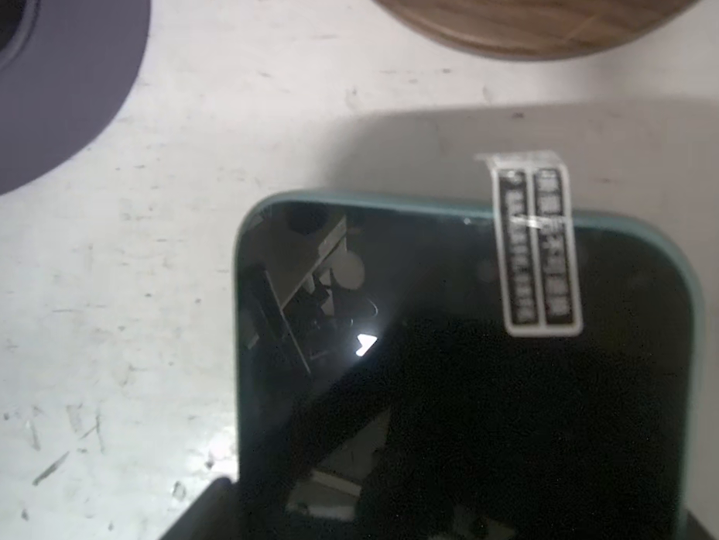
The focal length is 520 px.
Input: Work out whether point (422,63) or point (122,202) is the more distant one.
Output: Point (122,202)
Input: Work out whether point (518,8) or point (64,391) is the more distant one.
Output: Point (64,391)
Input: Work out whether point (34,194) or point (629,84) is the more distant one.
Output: Point (34,194)
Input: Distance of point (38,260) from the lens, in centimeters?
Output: About 12.8 cm
